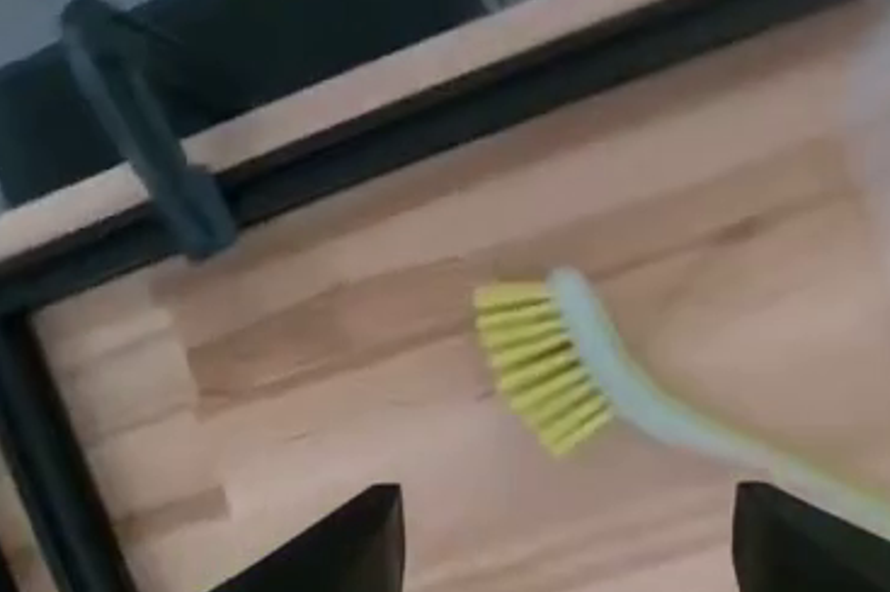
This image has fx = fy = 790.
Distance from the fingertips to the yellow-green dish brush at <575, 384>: 7 inches.
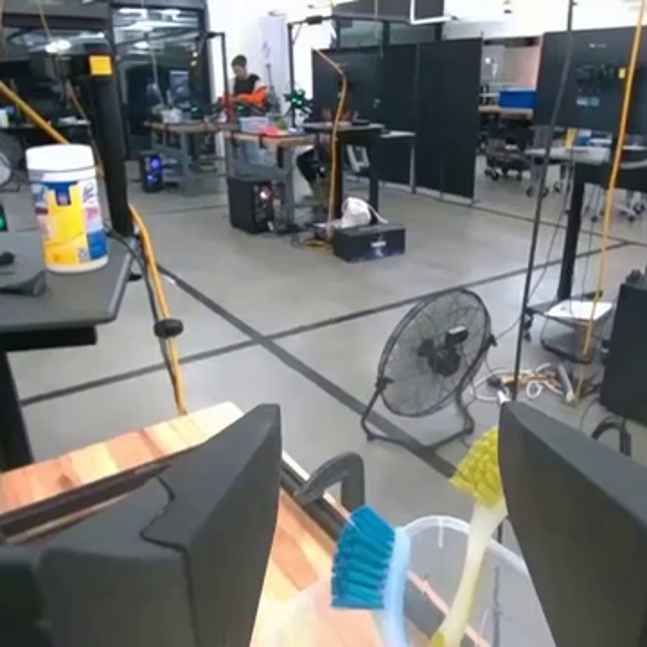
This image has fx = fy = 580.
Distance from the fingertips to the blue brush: 12 inches.
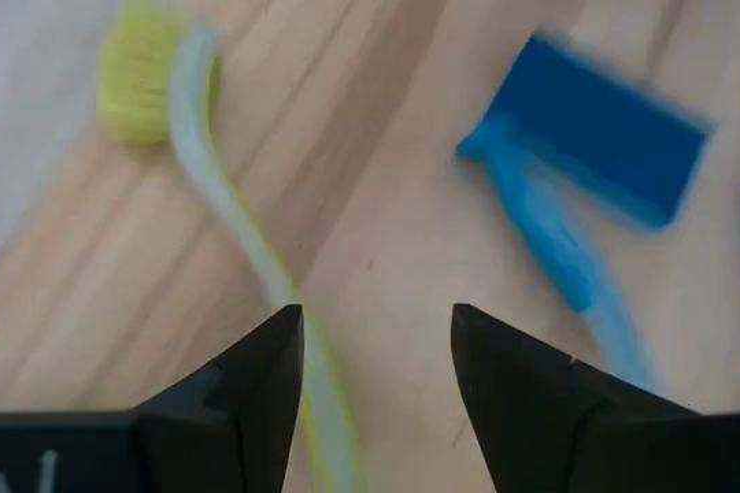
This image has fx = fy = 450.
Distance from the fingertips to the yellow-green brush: 6 inches.
